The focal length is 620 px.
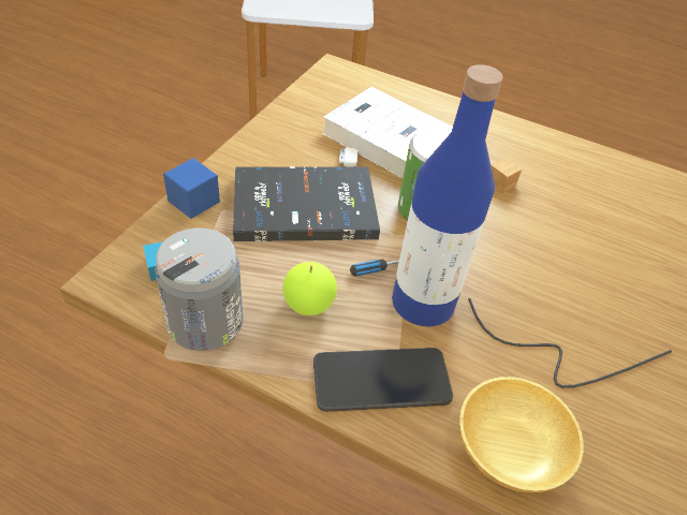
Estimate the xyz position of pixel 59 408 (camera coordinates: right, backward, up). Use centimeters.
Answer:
(-69.6, -151.9, -37.0)

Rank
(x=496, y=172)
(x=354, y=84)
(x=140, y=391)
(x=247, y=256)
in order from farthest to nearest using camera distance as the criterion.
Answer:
1. (x=140, y=391)
2. (x=354, y=84)
3. (x=496, y=172)
4. (x=247, y=256)

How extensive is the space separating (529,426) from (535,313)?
0.510ft

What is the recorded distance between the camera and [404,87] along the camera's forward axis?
1061 mm

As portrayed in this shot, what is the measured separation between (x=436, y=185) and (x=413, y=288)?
140mm

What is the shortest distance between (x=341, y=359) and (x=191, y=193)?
290mm

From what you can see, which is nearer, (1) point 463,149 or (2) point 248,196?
(1) point 463,149

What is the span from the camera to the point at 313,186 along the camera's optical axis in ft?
2.750

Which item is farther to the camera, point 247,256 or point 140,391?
point 140,391

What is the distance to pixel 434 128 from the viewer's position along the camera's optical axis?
0.929 meters

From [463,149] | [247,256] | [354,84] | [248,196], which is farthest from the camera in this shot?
[354,84]

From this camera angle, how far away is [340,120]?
0.924m

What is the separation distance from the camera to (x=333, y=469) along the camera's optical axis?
146.6cm

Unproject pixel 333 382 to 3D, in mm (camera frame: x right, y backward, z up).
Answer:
(-11, -642, -130)

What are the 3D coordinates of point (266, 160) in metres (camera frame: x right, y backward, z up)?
(-0.111, -0.897, 0.141)

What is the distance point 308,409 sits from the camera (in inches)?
24.74

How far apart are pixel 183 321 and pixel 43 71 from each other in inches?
91.57

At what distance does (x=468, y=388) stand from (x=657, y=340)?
24.6 cm

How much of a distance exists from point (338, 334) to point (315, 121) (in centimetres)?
41.0

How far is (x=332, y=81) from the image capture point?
1058 mm

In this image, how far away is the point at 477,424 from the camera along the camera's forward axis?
2.043 ft

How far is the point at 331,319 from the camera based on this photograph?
0.708 metres

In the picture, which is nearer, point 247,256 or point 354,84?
point 247,256
